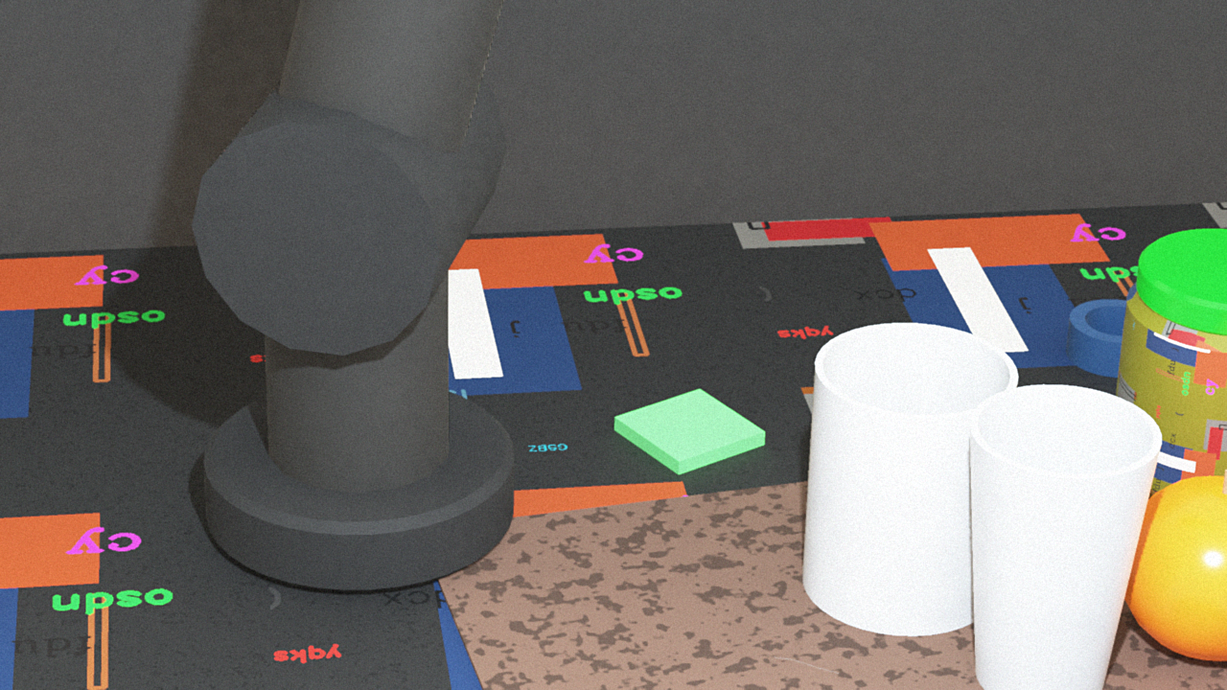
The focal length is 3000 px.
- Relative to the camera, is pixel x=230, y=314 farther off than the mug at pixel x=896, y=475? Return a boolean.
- True
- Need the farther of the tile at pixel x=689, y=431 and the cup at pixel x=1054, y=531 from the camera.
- The tile.
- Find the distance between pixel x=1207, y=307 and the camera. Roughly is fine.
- 1.3 metres.
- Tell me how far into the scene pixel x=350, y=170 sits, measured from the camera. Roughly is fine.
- 1.2 metres.
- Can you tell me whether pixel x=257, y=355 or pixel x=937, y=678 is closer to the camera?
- Pixel x=937, y=678.
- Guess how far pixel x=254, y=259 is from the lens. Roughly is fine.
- 1.2 metres.
